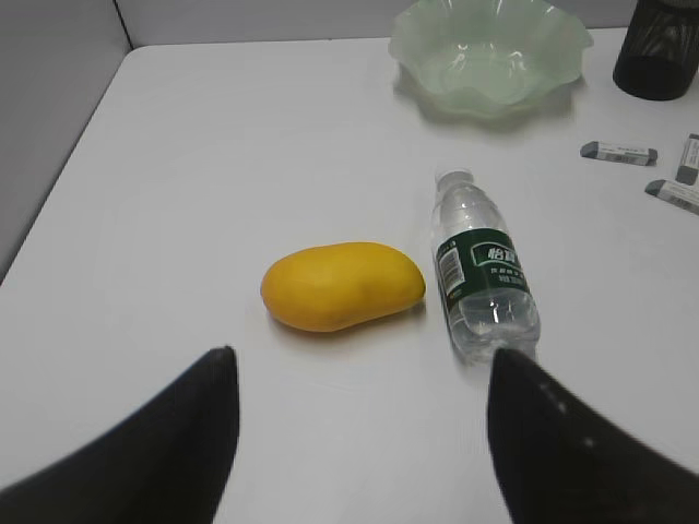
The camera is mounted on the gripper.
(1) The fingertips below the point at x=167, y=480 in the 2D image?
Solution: no
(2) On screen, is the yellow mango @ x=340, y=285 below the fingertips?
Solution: no
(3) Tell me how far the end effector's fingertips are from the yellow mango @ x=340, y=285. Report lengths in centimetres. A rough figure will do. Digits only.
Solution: 25
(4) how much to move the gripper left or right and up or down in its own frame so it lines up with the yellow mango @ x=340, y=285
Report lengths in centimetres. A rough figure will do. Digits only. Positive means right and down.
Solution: [-1, 8]
